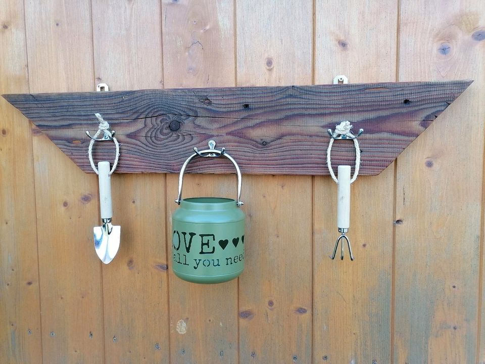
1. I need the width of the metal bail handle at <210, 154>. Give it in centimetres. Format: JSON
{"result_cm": 11.8}
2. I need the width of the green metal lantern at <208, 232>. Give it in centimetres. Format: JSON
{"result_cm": 10.8}
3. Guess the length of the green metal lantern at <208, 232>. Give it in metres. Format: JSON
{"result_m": 0.213}
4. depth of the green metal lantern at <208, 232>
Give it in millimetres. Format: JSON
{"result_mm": 618}
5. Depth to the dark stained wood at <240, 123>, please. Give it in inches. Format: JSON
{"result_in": 27.1}
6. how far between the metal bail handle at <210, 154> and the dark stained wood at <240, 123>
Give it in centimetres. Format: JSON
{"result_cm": 7.2}
